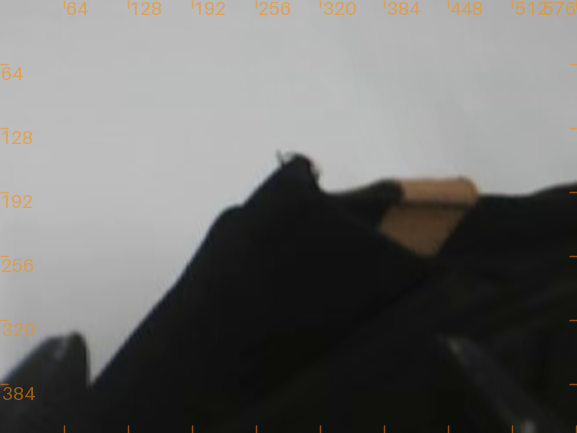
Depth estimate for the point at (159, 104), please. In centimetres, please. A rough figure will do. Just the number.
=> 44
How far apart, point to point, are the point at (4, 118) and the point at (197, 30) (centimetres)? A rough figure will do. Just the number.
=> 14
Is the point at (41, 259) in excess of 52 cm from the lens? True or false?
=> false
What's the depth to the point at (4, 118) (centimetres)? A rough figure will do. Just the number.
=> 40
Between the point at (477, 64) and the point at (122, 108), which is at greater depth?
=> point at (477, 64)
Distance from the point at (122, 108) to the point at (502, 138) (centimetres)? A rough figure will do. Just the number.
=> 23
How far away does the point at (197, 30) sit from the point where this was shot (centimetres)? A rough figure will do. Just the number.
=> 49
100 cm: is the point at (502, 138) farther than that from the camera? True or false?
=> false
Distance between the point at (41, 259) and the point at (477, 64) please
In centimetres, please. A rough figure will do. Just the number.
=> 34
